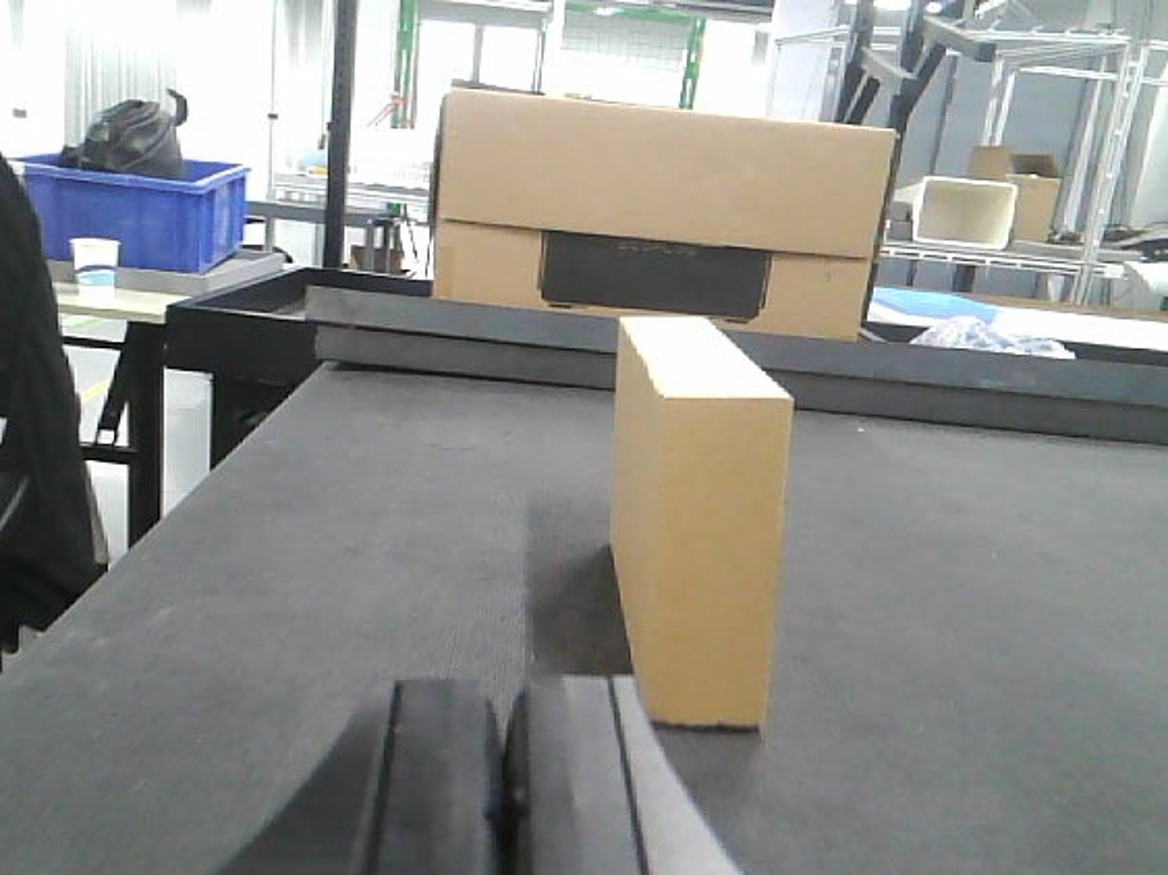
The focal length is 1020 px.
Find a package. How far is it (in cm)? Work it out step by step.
Position in the image: (613, 208)
Edges: (436, 192), (876, 235)
Size in the image = sqrt((876 - 436)^2 + (235 - 192)^2) = 442 px
True size: about 45.9 cm
Distance from the camera = focal length * true size / size in the image = 1020 * 45.9 / 442 = 105.9 cm
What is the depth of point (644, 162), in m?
1.043
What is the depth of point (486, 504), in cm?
72.1
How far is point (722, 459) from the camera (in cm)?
42.0
